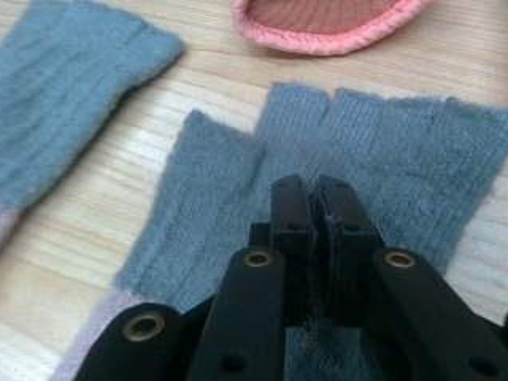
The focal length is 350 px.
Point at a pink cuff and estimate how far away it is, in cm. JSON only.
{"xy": [308, 27], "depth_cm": 14.8}
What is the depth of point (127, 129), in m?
0.148
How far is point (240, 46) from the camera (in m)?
0.165
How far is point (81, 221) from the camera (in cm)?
13.1
